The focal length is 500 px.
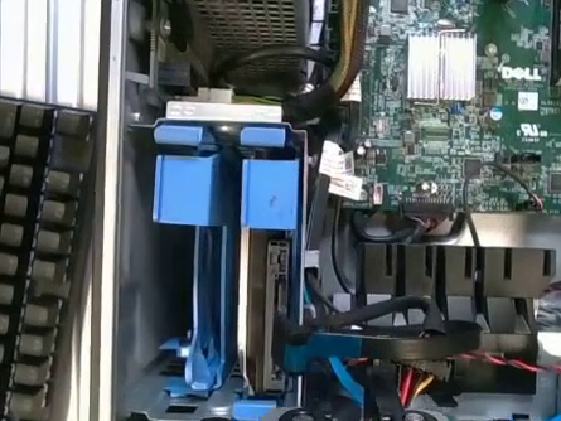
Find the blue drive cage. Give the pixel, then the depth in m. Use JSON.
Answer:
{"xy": [196, 338], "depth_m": 0.215}

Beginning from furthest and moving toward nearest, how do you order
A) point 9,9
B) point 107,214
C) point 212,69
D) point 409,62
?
point 9,9
point 409,62
point 212,69
point 107,214

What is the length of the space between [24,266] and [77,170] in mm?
71

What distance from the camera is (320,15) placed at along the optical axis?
1.123 ft

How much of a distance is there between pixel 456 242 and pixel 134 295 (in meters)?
0.22

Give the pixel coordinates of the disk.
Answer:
[271,314]

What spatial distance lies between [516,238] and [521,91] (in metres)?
0.10

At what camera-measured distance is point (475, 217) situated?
329mm

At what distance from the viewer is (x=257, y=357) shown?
0.644 ft

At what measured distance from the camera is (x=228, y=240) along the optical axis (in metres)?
0.24

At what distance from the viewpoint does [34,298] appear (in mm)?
329

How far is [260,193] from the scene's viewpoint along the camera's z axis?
0.633 ft

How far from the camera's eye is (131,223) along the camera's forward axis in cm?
20.2

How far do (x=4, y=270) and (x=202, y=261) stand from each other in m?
0.18

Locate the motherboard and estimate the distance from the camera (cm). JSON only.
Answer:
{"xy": [499, 73], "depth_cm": 32.4}

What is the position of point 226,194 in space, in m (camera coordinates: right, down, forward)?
(-0.023, -0.007, 0.218)

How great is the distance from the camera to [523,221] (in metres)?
0.33

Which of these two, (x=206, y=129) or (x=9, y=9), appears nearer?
(x=206, y=129)

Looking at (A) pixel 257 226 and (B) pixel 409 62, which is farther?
(B) pixel 409 62

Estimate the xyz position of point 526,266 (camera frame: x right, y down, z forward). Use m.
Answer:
(0.127, 0.029, 0.247)
